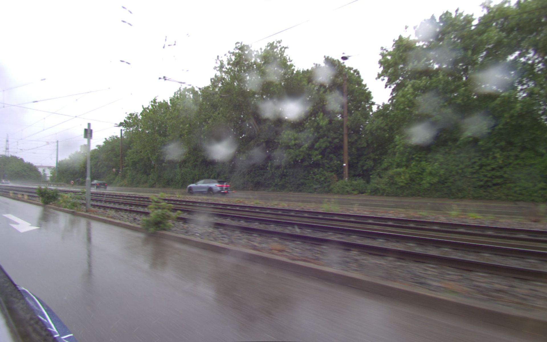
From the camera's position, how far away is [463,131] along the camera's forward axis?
24851 millimetres

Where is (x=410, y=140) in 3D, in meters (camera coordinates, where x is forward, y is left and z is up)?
(23.89, -11.88, 2.40)

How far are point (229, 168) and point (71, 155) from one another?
62.9 m

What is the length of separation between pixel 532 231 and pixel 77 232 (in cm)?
1498

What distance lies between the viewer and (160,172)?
48.2 metres

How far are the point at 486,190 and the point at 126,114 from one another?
5029 cm

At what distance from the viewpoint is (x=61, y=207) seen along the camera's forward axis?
41.8 ft

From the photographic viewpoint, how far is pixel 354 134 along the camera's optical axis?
101 ft

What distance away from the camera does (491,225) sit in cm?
795

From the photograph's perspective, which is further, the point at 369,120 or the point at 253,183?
the point at 253,183

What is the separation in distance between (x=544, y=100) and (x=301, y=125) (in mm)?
19093

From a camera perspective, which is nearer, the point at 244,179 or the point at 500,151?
the point at 500,151

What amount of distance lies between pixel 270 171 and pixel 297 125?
5842 mm

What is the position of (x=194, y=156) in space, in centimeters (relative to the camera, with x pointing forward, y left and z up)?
(4239, 1117, 192)

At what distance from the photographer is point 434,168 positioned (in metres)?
22.2

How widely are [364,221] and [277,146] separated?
23.2 metres

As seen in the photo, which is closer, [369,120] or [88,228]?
[88,228]

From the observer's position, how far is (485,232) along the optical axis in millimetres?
7839

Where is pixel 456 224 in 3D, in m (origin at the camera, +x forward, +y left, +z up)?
(8.41, -5.55, -1.55)

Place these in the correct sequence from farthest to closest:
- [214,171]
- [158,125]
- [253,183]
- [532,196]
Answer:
1. [158,125]
2. [214,171]
3. [253,183]
4. [532,196]

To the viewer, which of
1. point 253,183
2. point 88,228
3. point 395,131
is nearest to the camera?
point 88,228

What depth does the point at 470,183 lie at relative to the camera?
21.0 metres

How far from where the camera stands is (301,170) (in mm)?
30210
